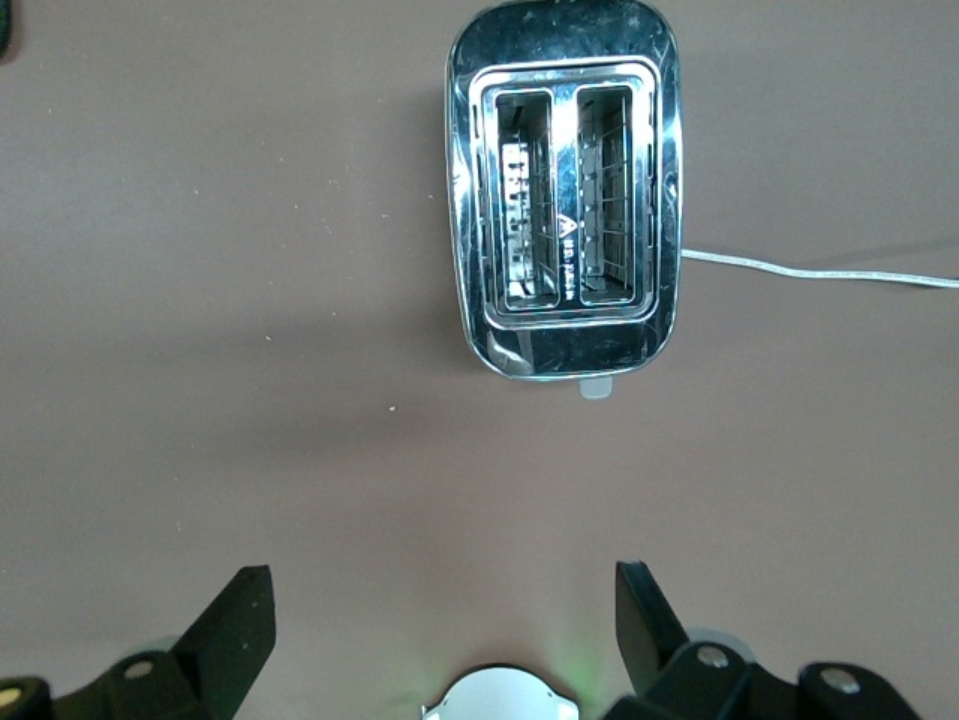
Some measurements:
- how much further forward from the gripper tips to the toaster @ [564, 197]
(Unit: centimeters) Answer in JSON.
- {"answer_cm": 23.4}
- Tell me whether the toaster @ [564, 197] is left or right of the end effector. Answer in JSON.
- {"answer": "right"}
